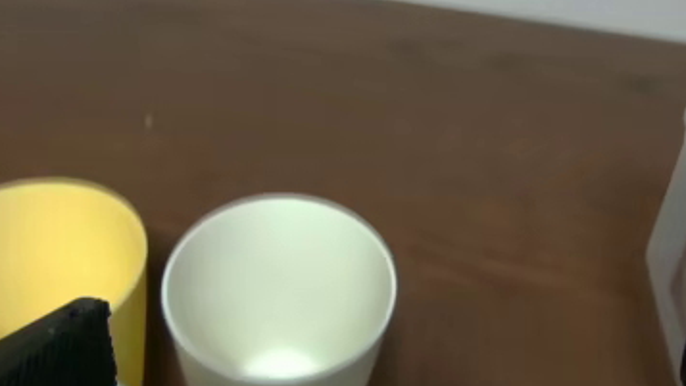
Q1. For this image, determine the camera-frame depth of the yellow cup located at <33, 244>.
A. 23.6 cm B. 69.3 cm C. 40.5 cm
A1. A. 23.6 cm

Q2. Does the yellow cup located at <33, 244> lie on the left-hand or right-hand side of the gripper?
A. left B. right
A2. A. left

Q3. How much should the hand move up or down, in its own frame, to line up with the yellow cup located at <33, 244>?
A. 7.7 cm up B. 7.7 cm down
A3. B. 7.7 cm down

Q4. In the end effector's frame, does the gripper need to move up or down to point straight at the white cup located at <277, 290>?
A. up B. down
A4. B. down

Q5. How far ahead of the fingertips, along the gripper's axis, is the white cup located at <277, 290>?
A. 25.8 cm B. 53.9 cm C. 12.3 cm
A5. C. 12.3 cm

